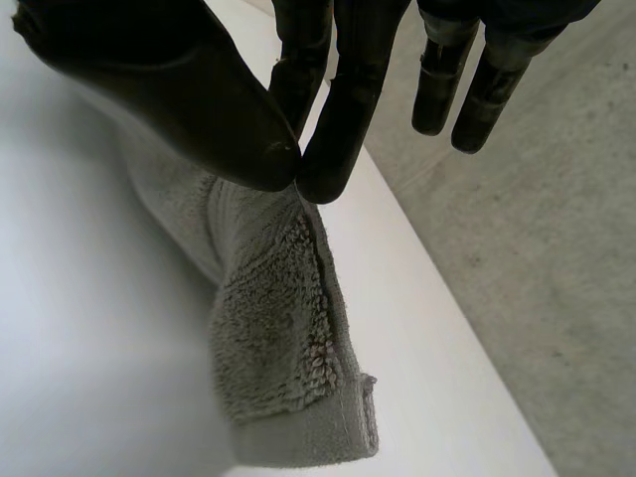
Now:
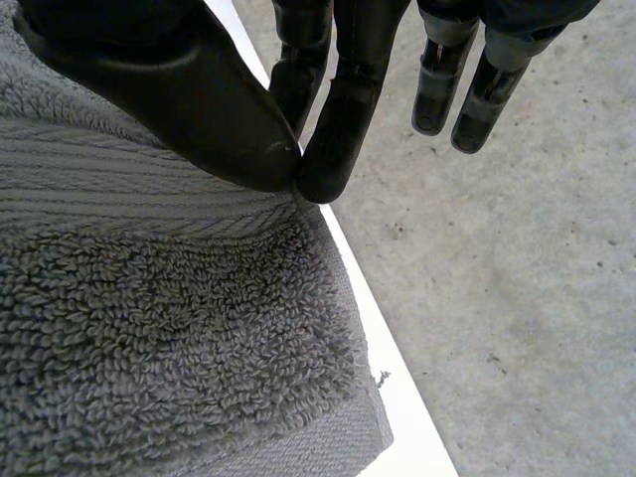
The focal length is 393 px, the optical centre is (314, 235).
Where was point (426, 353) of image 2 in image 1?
[505, 351]
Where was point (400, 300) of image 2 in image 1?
[482, 312]
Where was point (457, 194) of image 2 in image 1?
[518, 231]
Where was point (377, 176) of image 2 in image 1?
[456, 220]
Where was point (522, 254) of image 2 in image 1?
[573, 275]
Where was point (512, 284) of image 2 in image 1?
[567, 298]
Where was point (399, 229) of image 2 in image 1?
[476, 259]
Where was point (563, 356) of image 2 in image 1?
[614, 352]
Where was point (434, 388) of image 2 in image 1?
[514, 376]
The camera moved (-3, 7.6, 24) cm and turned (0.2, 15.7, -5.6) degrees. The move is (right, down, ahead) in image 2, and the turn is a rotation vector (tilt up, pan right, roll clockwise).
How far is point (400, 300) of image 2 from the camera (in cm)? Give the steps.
Match in image 1: (482, 312)
Lens distortion: small
Without the rotation = (482, 312) rotated by (-0.2, -15.7, 5.6) degrees = (358, 318)
Parallax in x = 358 - 400 = -42 px
Pixels from centre = 358 - 314 = 44 px
Depth = (focal length · move right - pixels from centre · move ahead) / parallax = (393 · (-3) - 44 · 24) / (-42) = (-1179 - 1056) / (-42) = -2235 / (-42) = 53.2 cm
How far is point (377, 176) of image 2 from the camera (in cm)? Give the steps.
Match in image 1: (456, 220)
Lens distortion: small
Without the rotation = (456, 220) rotated by (-0.2, -15.7, 5.6) degrees = (343, 230)
Parallax in y = 230 - 176 = 54 px
Pixels from centre = 230 - 235 = -5 px
Depth = (focal length · move down - pixels from centre · move ahead) / parallax = (393 · 7.6 - (-5) · 24) / 54 = (2986.8 - (-120)) / 54 = 3106.8 / 54 = 57.5 cm
